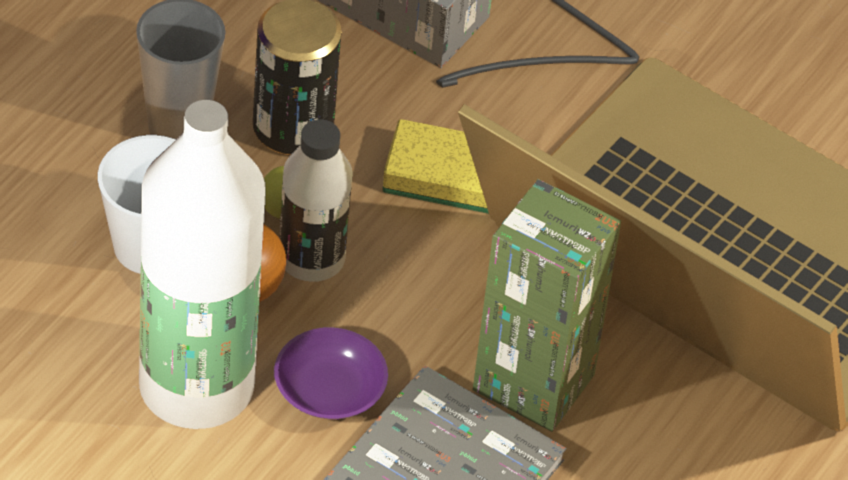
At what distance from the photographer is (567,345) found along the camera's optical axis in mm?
2767

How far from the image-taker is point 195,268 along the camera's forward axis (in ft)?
8.787

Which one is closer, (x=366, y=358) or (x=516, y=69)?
(x=366, y=358)

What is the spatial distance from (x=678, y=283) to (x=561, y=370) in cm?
11.0

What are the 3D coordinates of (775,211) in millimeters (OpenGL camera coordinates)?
(281, 23, -2988)

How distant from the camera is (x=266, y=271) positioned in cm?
286.7

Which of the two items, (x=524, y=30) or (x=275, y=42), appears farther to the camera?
(x=524, y=30)

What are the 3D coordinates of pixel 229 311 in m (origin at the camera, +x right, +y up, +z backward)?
(-0.142, -0.052, -2.727)

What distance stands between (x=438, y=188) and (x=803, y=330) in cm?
38.8

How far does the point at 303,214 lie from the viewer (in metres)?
2.865

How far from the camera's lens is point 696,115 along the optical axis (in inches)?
119.97

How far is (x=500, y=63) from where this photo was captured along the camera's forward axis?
3076mm

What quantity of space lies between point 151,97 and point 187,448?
308 mm

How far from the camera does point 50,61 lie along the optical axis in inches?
120.15

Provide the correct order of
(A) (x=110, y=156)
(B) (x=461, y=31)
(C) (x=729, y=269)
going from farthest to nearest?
(B) (x=461, y=31) → (A) (x=110, y=156) → (C) (x=729, y=269)

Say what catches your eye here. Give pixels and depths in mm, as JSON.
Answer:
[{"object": "box", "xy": [545, 304], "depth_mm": 2744}]

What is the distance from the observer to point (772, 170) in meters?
3.015

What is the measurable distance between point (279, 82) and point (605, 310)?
32.8cm
